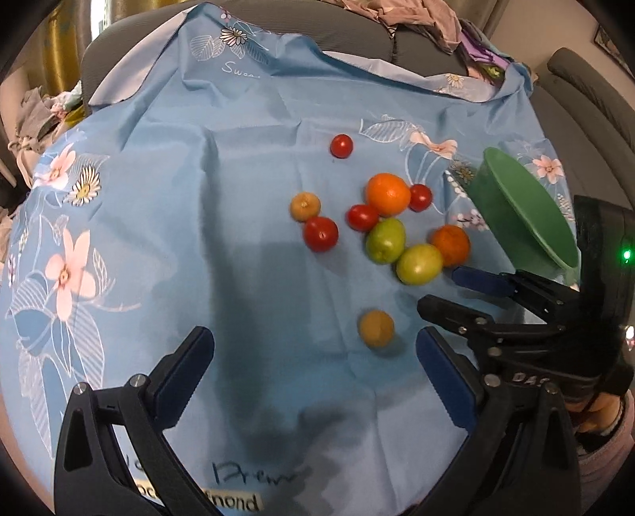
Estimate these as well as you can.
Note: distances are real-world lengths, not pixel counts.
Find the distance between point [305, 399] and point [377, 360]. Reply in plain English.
Close to 6.6 centimeters.
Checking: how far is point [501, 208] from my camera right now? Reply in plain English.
Roughly 20.0 centimeters.
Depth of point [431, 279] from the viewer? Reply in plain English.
It's about 19.4 centimeters away.
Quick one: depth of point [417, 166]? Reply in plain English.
Looks like 28.4 centimeters.
